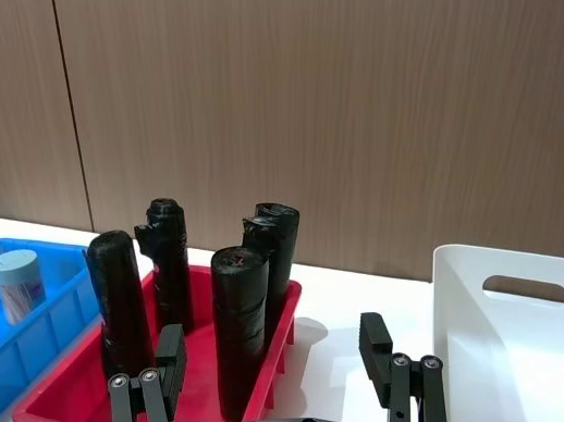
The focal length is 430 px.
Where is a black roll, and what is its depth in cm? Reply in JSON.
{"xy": [238, 268], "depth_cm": 32.7}
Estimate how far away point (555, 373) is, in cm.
43.1
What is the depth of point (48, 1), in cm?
63.4
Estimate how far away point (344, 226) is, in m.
0.618
